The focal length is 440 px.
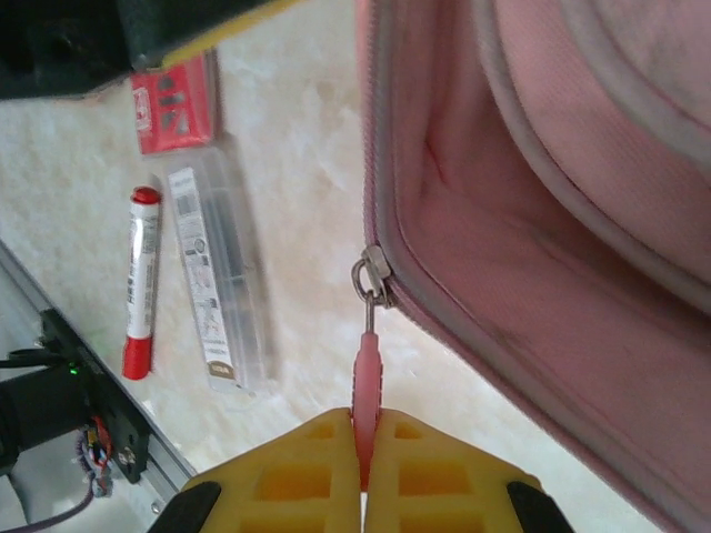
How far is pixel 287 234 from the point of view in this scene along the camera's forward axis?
0.210 m

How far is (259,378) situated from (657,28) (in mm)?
206

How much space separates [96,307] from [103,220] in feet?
0.287

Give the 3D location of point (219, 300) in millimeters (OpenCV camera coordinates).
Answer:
(-69, 15, 221)

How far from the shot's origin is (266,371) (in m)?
0.235

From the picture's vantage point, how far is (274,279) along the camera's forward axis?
0.221m

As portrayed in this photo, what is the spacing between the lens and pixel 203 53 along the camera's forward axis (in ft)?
0.704

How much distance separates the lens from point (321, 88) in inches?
7.11

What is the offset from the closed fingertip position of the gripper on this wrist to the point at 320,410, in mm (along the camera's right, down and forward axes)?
(-18, 34, 125)

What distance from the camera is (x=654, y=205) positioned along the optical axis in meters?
0.108

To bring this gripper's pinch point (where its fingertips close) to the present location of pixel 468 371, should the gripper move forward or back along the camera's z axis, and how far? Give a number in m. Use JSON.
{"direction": "forward", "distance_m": 0.070}

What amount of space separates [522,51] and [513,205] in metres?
0.042

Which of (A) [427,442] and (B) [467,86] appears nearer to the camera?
(A) [427,442]

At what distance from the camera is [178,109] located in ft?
0.758

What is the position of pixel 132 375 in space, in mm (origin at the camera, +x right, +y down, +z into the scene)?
(-164, 77, 319)

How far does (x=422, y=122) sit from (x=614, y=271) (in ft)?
0.224

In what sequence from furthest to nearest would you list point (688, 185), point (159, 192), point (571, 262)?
point (159, 192), point (571, 262), point (688, 185)

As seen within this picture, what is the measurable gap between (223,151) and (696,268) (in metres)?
0.203

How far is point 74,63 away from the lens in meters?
0.062

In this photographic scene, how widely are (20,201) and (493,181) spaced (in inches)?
19.89

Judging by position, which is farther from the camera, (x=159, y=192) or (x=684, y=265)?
(x=159, y=192)

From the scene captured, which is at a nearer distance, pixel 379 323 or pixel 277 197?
pixel 379 323

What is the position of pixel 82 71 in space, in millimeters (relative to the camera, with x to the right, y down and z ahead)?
(-40, -29, 63)

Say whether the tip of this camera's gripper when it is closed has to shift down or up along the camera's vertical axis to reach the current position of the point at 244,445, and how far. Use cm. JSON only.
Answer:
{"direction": "down", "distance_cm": 7.2}

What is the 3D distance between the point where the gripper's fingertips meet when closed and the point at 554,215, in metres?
0.083

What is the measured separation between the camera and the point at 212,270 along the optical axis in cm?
22.0

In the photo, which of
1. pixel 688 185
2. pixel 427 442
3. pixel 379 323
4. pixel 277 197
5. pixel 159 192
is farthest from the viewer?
pixel 159 192
